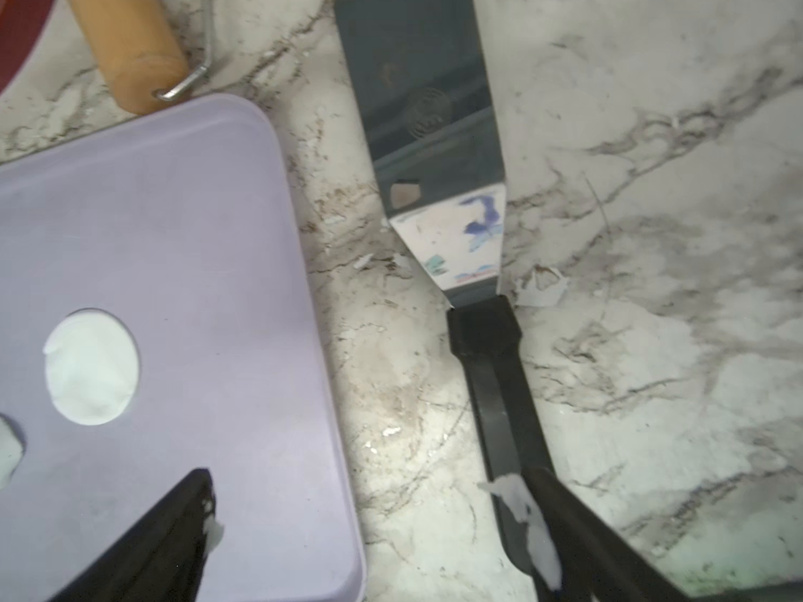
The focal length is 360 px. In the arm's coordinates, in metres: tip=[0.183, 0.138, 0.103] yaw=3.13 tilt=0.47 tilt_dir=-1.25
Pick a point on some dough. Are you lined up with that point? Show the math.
Dough: at (92, 365)
Spot straight below the gripper: (390, 387)
Error right in the image ≈ -0.178 m
Error up in the image ≈ 0.005 m
Image right, in the arm's axes = (cos(yaw), sin(yaw)) = (cos(3.13), sin(3.13)) = (-1.000, 0.012)
Image up, in the arm's axes = (-sin(yaw), cos(yaw)) = (-0.012, -1.000)
Move = error right · image right + error up · image up = -0.178 · (-1.000, 0.012) + 0.005 · (-0.012, -1.000) = (0.178, -0.007) m
New position = tip + move = (0.183, 0.138) + (0.178, -0.007) = (0.361, 0.131) m
Distance to move = √(0.178² + (-0.007)²) = 0.178 m
Lined up (within 0.02 m)? 0.178 ≥ 0.02, so no
